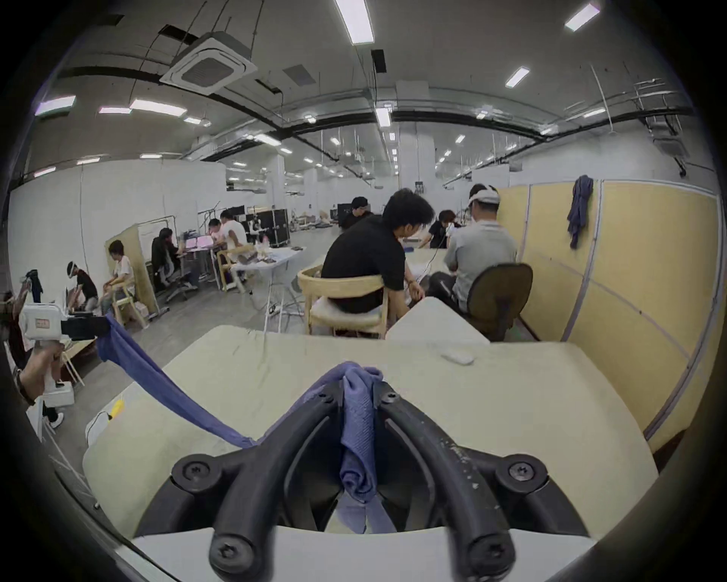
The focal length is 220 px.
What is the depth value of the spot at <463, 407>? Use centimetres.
Around 55.9 cm
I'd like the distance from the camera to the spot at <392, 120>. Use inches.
Around 176.1 in
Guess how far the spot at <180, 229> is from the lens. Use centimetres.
Around 325.9 cm
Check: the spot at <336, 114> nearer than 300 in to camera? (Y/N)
Y
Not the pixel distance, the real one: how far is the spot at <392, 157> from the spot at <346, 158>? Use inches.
Around 67.1 in
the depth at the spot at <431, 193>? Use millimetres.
Around 5621 mm
